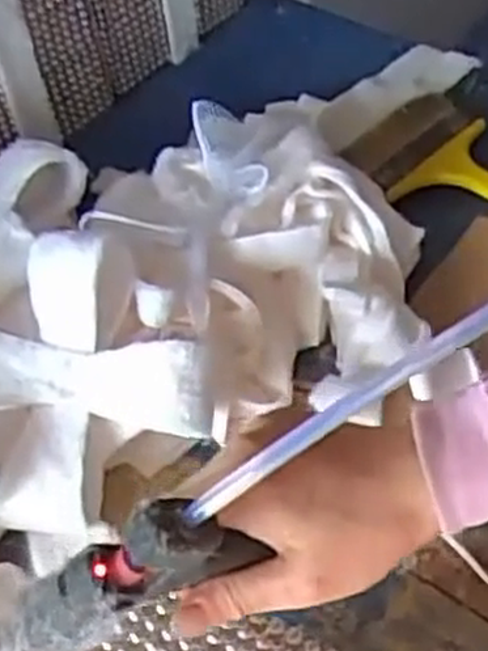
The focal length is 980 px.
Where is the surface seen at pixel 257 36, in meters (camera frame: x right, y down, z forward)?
(0.015, -0.306, 1.060)

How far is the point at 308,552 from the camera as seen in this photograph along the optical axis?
38.1cm

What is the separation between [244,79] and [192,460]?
19.46 inches

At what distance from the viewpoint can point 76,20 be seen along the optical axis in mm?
929

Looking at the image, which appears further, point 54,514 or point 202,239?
point 202,239

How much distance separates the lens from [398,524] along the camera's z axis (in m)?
0.39

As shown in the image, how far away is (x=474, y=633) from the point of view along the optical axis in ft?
2.15

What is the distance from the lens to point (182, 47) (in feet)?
3.45

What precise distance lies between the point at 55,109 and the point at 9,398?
14.01 inches

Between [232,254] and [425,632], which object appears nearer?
[425,632]

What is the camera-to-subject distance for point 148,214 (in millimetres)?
763

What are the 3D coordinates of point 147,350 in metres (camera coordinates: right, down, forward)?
(-0.067, 0.018, 0.690)

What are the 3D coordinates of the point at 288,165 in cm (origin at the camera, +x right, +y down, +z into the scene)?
(3.7, -12.9, 80.7)

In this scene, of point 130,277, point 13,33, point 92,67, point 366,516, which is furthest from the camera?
point 92,67

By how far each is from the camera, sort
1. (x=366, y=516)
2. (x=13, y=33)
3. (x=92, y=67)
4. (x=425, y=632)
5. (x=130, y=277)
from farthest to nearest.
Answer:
(x=92, y=67) → (x=13, y=33) → (x=130, y=277) → (x=425, y=632) → (x=366, y=516)

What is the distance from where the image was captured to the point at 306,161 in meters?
0.81

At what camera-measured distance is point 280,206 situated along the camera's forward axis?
803 mm

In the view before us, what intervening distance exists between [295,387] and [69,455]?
0.19m

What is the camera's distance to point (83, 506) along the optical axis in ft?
2.25

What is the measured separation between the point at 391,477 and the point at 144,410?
1.037ft

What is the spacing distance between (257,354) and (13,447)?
194mm

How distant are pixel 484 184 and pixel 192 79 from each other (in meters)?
0.35

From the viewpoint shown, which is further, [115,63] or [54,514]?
[115,63]
